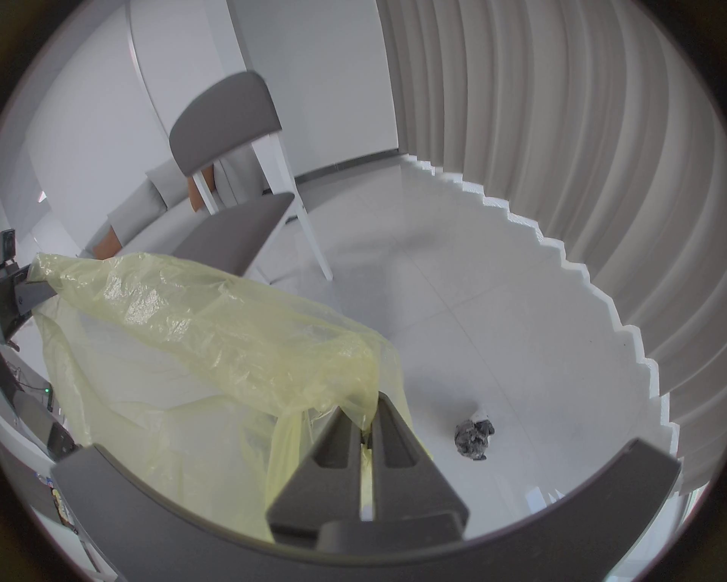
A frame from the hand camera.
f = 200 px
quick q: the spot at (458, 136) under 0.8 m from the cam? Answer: no
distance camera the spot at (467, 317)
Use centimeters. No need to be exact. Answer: 65 cm
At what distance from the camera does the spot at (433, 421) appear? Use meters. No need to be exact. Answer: 0.48 m
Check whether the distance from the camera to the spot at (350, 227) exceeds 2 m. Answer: no
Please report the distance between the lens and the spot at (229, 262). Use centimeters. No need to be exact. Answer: 34 cm
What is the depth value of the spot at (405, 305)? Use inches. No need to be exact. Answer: 29 in
